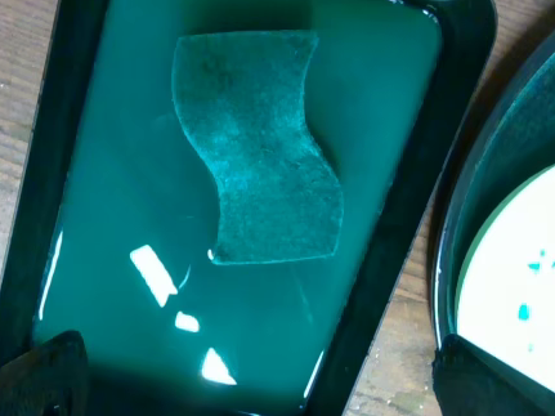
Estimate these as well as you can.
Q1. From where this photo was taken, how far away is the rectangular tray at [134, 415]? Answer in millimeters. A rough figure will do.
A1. 247

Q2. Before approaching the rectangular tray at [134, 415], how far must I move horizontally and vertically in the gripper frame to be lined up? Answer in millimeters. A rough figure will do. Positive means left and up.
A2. [75, -148]

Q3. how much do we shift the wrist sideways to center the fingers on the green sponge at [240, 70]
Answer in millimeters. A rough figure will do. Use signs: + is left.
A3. 10

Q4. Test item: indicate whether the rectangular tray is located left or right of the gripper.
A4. left

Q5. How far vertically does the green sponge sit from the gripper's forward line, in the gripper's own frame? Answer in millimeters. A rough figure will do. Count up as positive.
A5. 44

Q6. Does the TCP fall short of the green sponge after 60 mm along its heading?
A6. yes

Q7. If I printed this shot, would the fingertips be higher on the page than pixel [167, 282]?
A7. no

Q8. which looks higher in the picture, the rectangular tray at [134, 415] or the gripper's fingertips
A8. the gripper's fingertips

